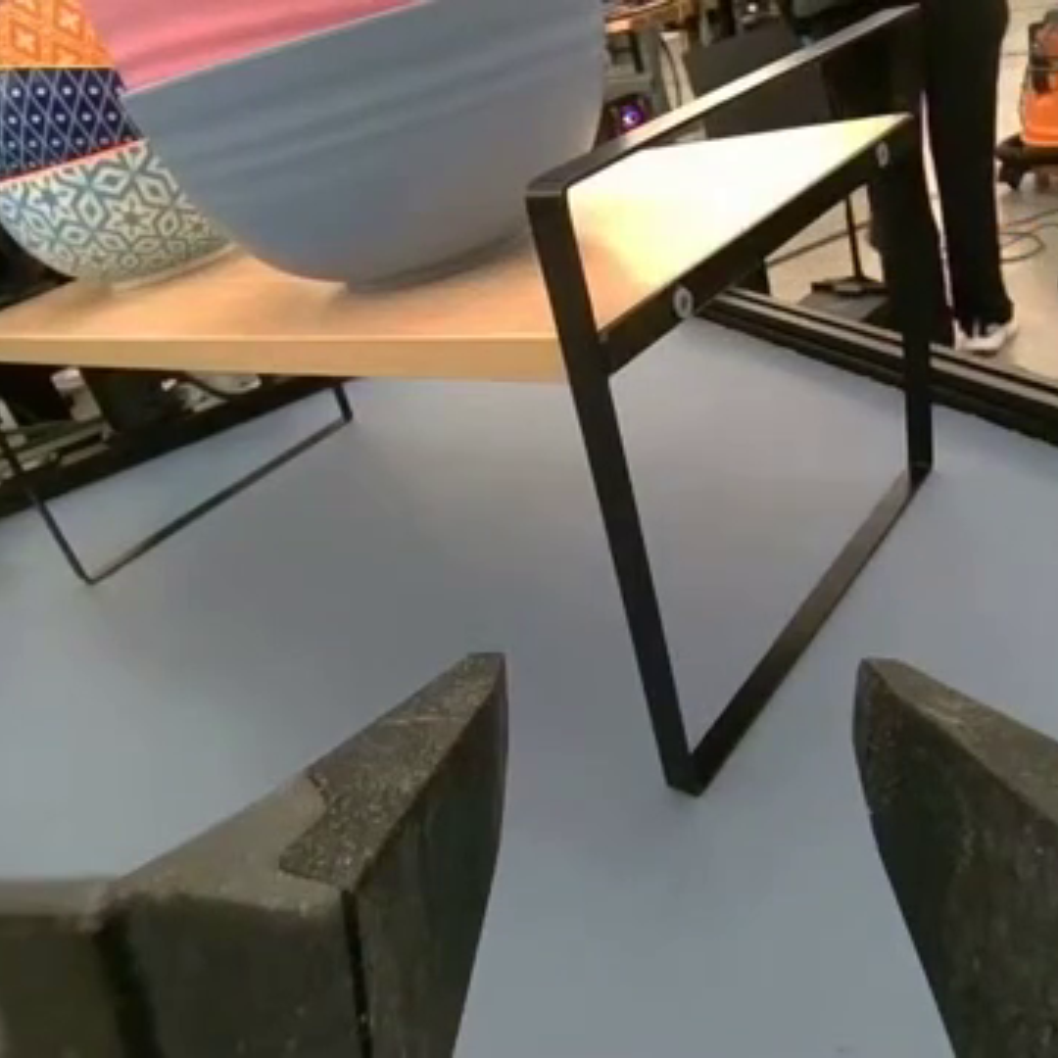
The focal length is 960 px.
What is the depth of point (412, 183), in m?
0.265
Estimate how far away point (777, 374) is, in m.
0.564
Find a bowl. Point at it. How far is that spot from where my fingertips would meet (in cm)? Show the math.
Where the fingertips would meet: at (688, 702), depth ≈ 10.9 cm
Bowl: at (360, 145), depth ≈ 25.6 cm
Ahead = object depth - fingertip depth = 25.6 - 10.9 = 14.7 cm
Right of the fingertips ≈ -7.4 cm
Down from the fingertips ≈ -12.5 cm
Total distance = √(ahead² + right² + down²) = √(14.7² + (-7.4)² + (-12.5)²) = 20.7 cm
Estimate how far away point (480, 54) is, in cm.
24.8
